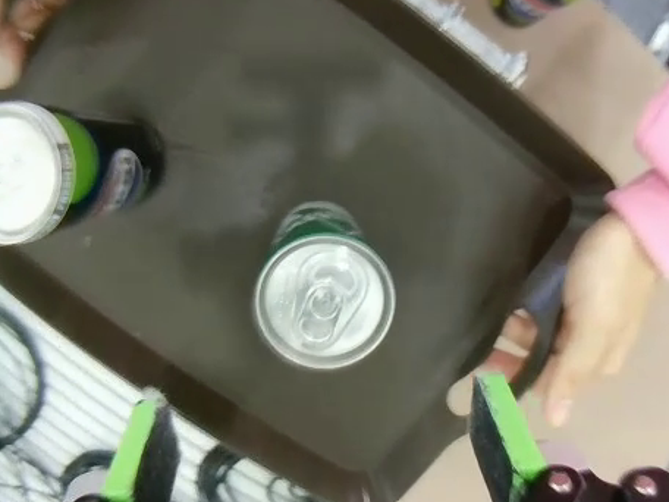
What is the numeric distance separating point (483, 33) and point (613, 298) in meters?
0.310

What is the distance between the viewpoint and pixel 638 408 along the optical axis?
541mm

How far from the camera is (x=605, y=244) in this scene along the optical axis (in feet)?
0.892

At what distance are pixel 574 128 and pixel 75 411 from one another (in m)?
0.741

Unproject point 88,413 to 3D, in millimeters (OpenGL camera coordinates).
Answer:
(-357, -232, -691)

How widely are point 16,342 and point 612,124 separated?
31.59 inches

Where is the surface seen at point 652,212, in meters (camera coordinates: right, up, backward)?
(0.177, 0.022, -0.260)

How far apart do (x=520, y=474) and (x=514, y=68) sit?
44.5 centimetres

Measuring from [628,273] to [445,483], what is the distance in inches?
14.97

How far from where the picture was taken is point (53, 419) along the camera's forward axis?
0.693 metres

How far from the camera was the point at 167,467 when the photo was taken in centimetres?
12.1

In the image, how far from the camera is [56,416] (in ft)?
2.271

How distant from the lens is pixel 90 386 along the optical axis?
68.3 centimetres

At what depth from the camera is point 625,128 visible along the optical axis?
1.597 feet

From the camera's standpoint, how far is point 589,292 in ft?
0.898

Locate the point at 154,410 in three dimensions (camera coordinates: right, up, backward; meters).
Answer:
(-0.045, -0.039, -0.123)

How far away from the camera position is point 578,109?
0.484m

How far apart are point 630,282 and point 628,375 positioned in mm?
335

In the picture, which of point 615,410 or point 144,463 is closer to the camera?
point 144,463
